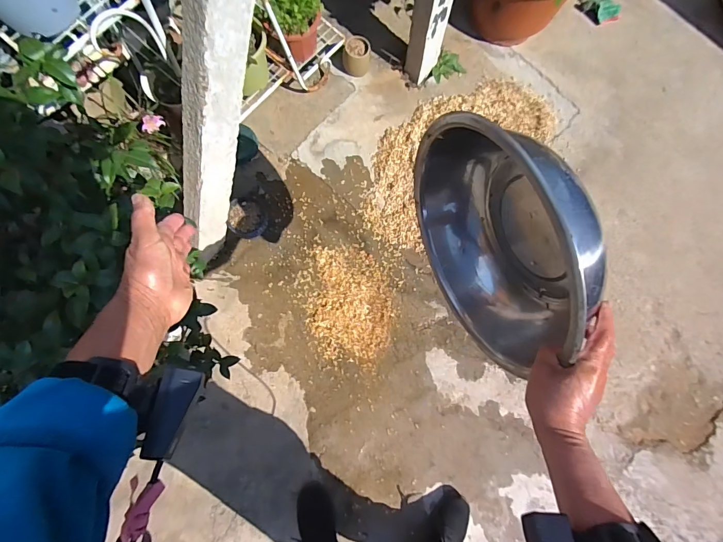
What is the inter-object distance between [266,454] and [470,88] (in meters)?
1.293

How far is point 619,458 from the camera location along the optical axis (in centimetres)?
104.5

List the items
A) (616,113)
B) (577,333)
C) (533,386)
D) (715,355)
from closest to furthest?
(577,333) → (533,386) → (715,355) → (616,113)

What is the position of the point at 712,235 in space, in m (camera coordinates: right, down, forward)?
(1.139, -0.116, 1.223)

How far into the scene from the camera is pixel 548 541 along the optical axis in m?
0.297

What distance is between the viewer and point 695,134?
1.288 m

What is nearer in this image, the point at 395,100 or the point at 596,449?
the point at 596,449

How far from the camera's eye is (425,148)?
20.74 inches

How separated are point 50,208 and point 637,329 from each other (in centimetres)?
141.3

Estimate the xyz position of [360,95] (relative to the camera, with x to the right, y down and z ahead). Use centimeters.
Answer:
(-0.4, -56.8, 122.1)

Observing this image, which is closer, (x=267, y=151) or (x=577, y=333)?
(x=577, y=333)

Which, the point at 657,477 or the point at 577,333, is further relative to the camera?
the point at 657,477

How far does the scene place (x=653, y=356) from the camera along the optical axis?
110.6 cm

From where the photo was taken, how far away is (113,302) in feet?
1.059

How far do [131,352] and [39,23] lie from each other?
0.617 m

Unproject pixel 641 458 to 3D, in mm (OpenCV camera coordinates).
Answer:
(773, 519, 1041)

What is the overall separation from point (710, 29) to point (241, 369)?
201.0 cm

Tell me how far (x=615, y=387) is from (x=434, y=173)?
3.089 ft

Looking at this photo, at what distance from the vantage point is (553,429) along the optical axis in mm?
353

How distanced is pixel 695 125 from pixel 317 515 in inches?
67.14

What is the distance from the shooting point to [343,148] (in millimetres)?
1187

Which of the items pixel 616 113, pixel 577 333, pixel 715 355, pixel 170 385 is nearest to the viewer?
pixel 170 385

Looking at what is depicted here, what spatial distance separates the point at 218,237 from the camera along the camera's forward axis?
104.5cm
